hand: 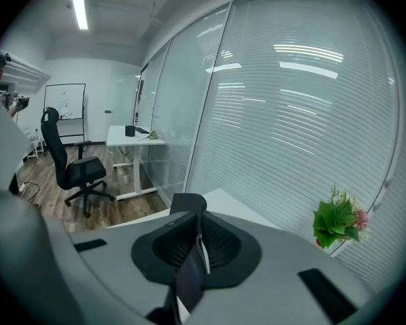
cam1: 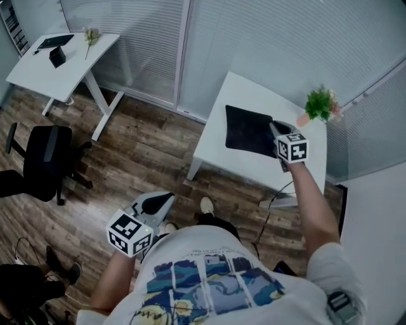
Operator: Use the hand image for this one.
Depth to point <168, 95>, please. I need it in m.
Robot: 1.09 m
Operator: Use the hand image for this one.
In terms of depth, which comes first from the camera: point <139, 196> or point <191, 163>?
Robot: point <191, 163>
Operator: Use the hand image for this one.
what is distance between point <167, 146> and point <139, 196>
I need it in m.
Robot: 0.87 m
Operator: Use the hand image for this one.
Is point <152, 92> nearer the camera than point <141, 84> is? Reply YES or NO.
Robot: YES
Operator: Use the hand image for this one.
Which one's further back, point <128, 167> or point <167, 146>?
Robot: point <128, 167>
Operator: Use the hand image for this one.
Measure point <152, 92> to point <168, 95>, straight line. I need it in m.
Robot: 0.74 m
